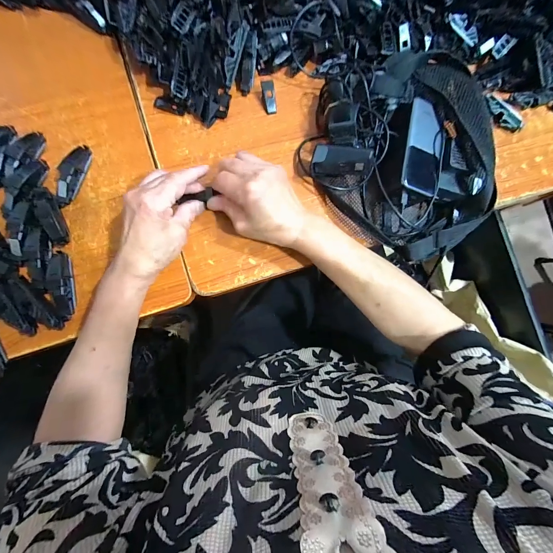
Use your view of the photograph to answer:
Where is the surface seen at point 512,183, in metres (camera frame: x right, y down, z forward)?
(0.364, -0.144, 0.422)

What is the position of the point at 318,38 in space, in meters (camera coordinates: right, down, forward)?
(0.061, -0.342, 0.392)

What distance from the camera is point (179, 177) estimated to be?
0.302 m

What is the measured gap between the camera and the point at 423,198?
0.361 m

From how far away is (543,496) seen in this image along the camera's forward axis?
153mm

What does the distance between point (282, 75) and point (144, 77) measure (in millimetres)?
196

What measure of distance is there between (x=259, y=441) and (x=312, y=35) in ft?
1.687

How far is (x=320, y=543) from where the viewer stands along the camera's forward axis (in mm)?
146

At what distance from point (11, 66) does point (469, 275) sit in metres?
1.140

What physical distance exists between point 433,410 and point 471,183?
0.291 meters

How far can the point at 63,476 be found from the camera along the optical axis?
23.8 centimetres

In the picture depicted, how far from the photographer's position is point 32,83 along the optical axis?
14.66 inches

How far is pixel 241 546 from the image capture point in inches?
6.33

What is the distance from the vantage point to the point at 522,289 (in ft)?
2.380

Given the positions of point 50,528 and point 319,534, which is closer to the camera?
point 319,534

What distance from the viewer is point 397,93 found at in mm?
351

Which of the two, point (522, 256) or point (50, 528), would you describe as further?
point (522, 256)

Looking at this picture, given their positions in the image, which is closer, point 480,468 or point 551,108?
point 480,468

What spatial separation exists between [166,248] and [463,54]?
54.3 cm

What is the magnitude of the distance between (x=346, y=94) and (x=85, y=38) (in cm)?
36.9

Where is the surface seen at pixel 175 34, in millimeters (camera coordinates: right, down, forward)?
(-129, -309, 349)

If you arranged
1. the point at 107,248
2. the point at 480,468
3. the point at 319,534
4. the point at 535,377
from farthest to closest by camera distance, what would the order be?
the point at 535,377
the point at 107,248
the point at 480,468
the point at 319,534

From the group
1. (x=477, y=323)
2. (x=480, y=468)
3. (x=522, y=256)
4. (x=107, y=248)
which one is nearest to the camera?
(x=480, y=468)
